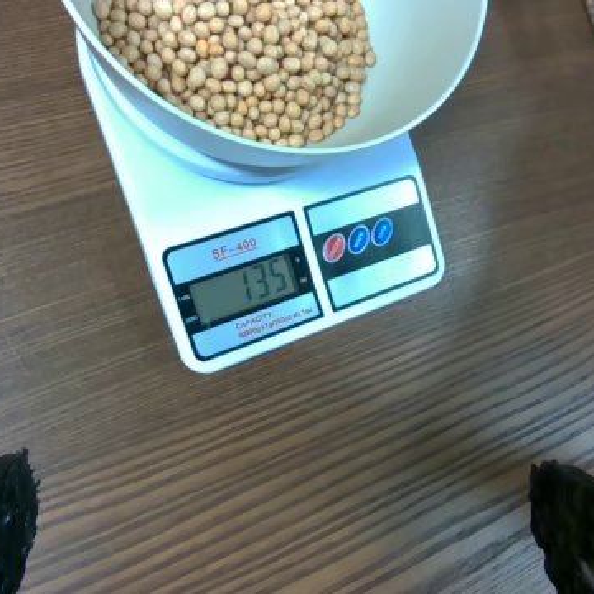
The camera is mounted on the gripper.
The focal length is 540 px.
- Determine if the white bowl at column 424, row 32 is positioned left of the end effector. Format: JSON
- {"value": false}
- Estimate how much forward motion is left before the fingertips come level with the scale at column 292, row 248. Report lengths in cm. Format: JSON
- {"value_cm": 17.8}
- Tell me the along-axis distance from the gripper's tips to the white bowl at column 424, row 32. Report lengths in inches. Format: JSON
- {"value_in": 7.5}
